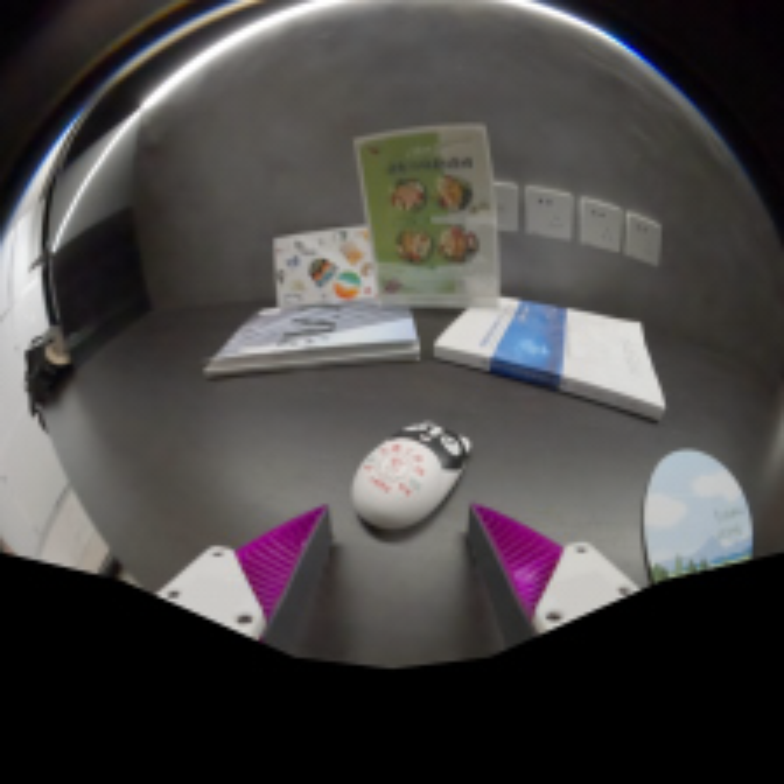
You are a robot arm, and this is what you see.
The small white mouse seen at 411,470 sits 19.7 cm from the camera.
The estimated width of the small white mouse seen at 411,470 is 5.9 cm.
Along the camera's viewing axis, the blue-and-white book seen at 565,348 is 34.8 cm out.
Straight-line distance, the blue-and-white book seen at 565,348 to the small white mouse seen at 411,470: 28.0 cm.
